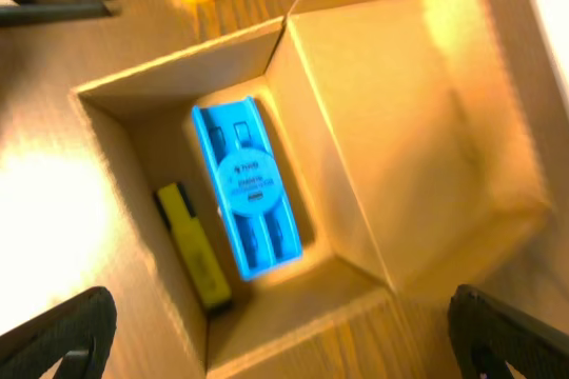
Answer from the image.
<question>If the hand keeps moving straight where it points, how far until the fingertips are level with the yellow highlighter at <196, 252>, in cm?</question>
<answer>16.8</answer>
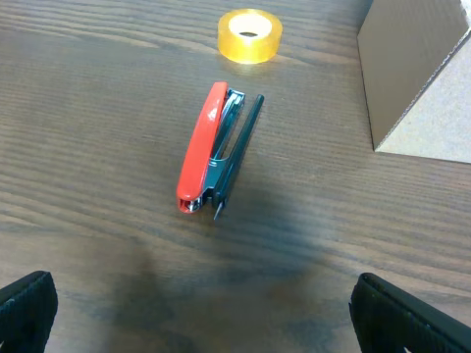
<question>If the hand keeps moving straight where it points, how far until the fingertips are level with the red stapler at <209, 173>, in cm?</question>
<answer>10.7</answer>
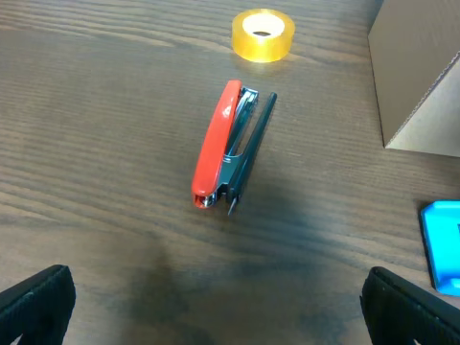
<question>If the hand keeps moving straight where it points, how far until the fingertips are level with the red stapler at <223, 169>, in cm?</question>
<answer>10.7</answer>
